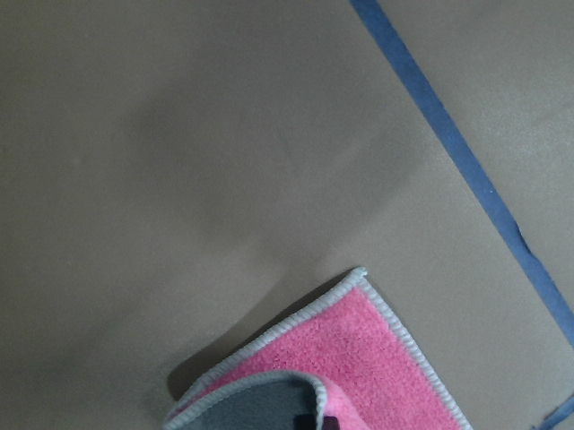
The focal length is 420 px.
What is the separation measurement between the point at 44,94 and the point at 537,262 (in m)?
0.24

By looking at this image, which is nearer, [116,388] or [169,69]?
[169,69]

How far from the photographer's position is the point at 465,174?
20.2cm

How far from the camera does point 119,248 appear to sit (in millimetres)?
185

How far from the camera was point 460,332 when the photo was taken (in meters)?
0.22

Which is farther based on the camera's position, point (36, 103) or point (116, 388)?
point (116, 388)

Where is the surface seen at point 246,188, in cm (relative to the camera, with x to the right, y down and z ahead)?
(-1.9, -1.3, 18.8)

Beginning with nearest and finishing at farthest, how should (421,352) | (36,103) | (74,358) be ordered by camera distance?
(36,103)
(74,358)
(421,352)

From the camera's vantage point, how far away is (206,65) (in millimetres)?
176

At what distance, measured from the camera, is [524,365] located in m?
0.23

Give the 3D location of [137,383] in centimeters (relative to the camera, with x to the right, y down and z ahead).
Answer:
(-7.1, 7.9, 19.7)

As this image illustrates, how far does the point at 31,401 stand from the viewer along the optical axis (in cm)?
19.1

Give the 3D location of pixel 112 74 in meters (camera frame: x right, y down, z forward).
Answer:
(-0.072, -0.059, 0.172)

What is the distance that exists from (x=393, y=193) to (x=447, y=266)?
0.158ft

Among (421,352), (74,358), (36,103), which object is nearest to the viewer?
(36,103)

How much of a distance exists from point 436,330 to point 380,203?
7.4 cm

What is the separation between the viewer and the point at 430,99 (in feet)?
0.63

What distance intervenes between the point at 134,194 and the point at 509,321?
0.652 feet

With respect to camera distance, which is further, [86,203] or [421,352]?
[421,352]

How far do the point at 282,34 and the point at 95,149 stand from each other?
0.09m

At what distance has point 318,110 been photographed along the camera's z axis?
0.19 m

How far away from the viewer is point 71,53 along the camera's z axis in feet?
0.55

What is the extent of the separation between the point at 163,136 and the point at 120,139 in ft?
0.06
